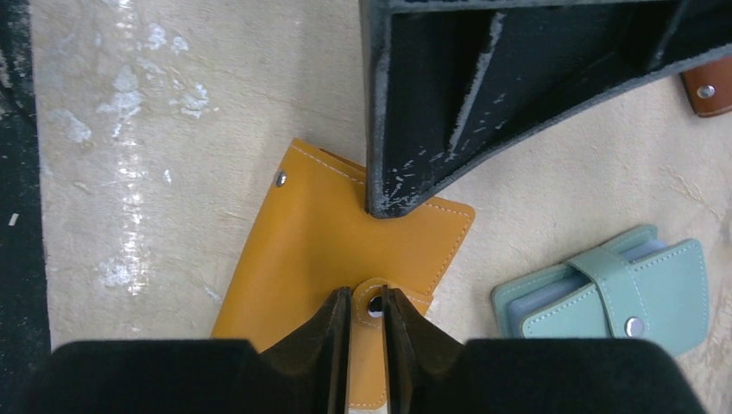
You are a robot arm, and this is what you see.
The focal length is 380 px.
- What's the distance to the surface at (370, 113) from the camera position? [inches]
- 3.4 in.
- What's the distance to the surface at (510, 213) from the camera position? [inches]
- 7.4 in.
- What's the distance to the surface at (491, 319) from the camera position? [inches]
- 7.6 in.
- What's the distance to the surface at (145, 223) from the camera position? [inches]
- 5.8 in.
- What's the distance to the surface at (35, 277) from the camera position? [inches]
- 5.6 in.
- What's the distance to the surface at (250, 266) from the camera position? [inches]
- 5.6 in.
